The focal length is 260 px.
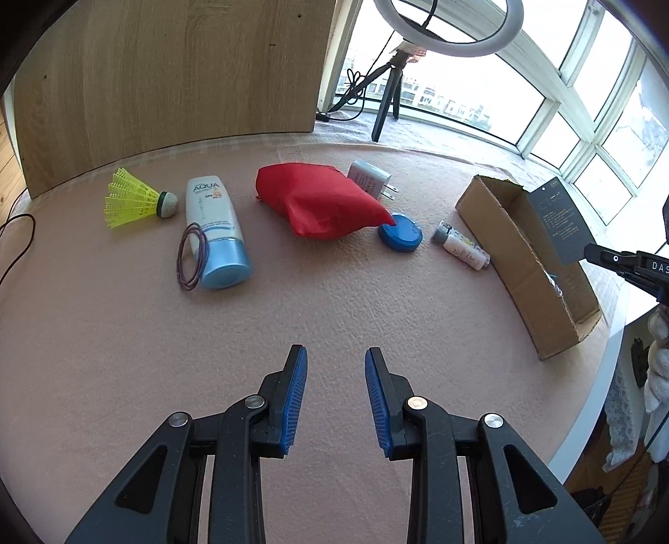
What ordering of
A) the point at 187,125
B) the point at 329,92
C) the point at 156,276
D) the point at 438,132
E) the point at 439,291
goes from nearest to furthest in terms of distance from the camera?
the point at 156,276 < the point at 439,291 < the point at 187,125 < the point at 329,92 < the point at 438,132

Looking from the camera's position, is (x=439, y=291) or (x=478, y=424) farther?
(x=439, y=291)

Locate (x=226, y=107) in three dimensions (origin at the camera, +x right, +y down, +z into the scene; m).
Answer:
(-0.162, -0.262, 0.288)

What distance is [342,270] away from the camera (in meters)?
0.235

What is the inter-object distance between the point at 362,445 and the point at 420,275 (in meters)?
0.171

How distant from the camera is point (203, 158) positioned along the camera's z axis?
0.937 ft

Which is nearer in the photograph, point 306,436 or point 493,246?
point 306,436

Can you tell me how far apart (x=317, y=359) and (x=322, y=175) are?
17.4 cm

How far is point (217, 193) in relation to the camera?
22.1 cm

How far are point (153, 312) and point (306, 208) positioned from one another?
153 millimetres

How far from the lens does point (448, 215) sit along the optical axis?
32.9 cm

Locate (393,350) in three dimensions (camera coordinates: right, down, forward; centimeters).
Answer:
(4.7, 5.3, 20.4)

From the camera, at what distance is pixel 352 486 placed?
13.9 centimetres

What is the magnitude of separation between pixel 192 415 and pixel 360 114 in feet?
1.978

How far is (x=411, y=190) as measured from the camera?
1.112 ft

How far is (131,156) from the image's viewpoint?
0.875ft

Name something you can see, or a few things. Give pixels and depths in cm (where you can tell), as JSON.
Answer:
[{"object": "card", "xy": [558, 222]}, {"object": "wooden board", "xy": [167, 84]}, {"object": "small bottle", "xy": [462, 247], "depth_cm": 27.2}, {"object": "red pouch", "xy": [318, 201], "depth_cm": 20.3}, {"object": "purple hair tie", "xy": [190, 257]}, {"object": "cardboard box", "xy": [519, 268], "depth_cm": 25.4}]

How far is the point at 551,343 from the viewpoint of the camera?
0.219 meters
